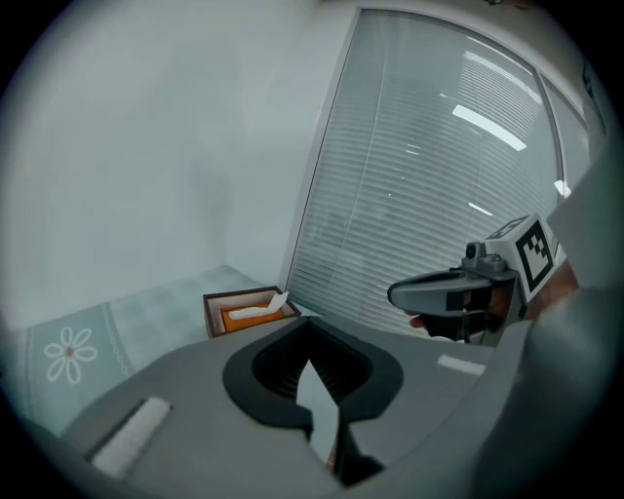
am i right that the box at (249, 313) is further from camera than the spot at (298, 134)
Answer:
No
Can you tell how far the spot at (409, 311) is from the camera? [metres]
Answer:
Looks like 0.128 m.
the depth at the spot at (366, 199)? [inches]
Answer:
Roughly 17.0 in.
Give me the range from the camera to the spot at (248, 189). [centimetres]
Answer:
I'd estimate 52.1 cm.
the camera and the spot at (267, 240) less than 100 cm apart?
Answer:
Yes
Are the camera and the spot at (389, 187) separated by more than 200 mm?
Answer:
Yes
